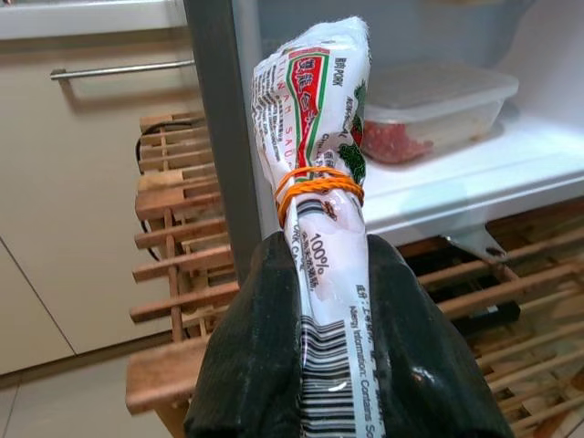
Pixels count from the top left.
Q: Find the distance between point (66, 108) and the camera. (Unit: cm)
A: About 57.4 cm
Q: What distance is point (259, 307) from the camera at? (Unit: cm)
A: About 6.3 cm
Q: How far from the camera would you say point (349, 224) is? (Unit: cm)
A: About 7.8 cm
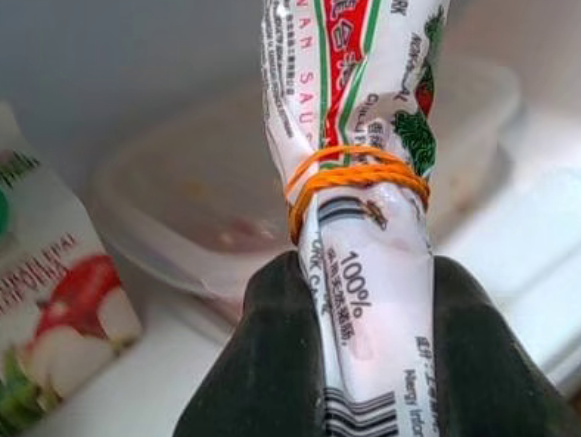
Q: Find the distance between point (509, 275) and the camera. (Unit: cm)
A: About 26.3 cm
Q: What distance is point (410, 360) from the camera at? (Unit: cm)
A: About 6.5 cm
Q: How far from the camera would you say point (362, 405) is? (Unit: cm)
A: About 6.4 cm
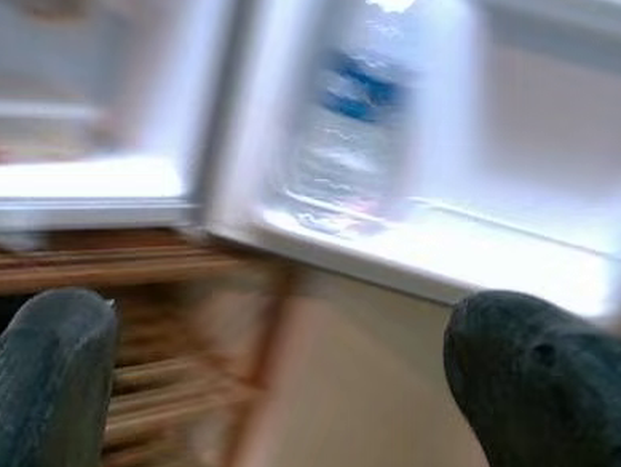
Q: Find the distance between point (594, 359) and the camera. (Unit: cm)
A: About 7.4 cm
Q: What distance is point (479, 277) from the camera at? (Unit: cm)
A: About 57.9 cm
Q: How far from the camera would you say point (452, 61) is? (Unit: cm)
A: About 55.8 cm
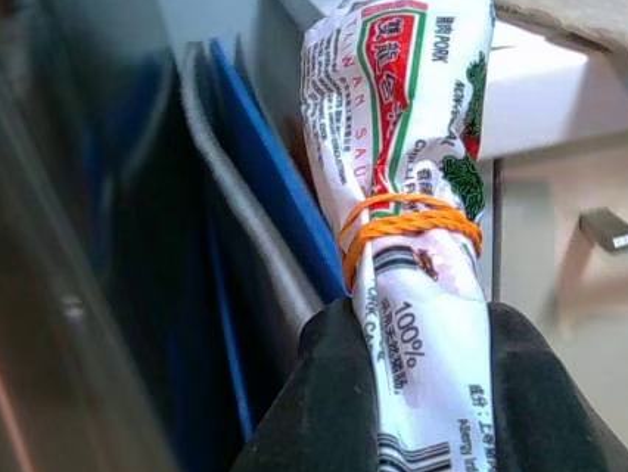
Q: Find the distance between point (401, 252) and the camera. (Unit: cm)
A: About 8.3 cm
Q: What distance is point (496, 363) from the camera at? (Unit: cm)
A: About 6.8 cm
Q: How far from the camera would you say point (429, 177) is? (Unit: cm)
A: About 9.4 cm
